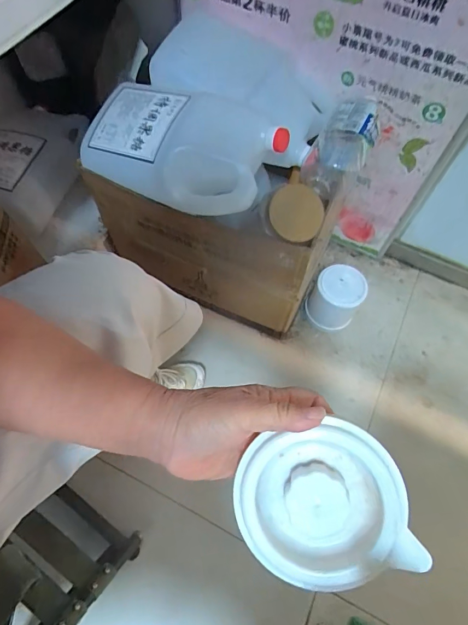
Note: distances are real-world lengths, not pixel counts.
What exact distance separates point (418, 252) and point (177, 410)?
928mm

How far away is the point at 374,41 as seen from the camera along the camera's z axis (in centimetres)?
66.5

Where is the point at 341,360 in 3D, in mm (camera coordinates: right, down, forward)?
(258, 114, 895)

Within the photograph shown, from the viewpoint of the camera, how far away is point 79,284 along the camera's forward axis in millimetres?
358

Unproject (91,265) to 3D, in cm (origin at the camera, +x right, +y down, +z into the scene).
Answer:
(-13.9, -4.6, 36.6)

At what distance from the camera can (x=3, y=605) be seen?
14.23 inches

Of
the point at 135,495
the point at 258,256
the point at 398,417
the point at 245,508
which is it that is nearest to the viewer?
the point at 245,508

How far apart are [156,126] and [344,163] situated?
330mm

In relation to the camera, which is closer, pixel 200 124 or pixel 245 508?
pixel 245 508

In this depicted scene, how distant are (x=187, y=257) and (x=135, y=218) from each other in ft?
0.407

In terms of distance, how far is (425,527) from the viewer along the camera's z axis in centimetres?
75.4

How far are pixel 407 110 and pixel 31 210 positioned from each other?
2.564 ft

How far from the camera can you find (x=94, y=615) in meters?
0.668

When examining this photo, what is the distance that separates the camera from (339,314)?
894 mm

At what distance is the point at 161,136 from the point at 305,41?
14.22 inches

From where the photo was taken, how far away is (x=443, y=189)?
84.0cm

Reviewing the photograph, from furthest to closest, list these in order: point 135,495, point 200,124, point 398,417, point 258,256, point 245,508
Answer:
point 398,417 > point 135,495 > point 258,256 > point 200,124 > point 245,508

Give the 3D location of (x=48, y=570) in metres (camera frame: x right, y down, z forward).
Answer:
(-0.302, 0.420, 0.611)

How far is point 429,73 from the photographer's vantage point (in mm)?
640

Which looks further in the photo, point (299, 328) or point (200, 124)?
point (299, 328)

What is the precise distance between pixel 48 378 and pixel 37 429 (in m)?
0.045

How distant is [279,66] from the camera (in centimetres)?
65.7
